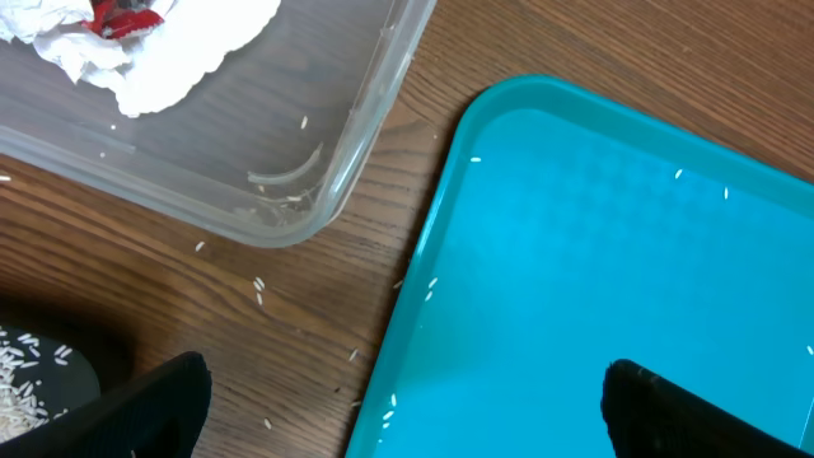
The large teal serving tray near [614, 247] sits 0.202m from the gripper's fingertips.
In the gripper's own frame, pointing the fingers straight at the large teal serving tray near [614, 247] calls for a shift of 0.126m to the right and 0.048m down.
